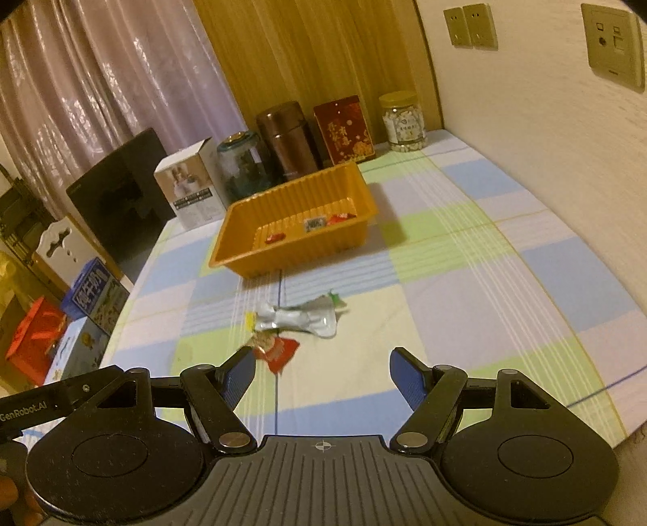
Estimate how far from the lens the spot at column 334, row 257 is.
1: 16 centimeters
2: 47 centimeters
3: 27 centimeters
2
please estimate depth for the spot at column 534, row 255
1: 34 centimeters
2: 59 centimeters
1
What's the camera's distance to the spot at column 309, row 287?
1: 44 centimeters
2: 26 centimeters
1
